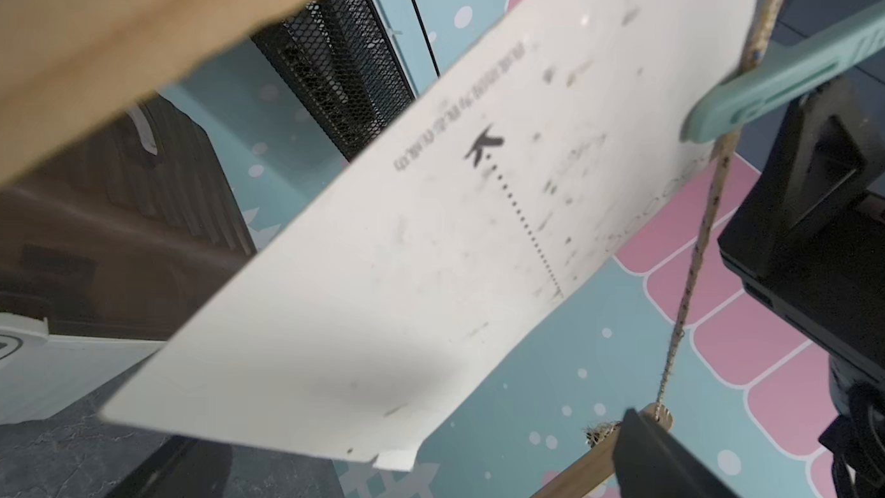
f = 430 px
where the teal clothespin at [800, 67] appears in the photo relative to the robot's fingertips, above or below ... Above.
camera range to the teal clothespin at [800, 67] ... 11 centimetres.
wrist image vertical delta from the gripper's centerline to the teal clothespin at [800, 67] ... 7 centimetres up.
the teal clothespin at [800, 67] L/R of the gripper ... Right.
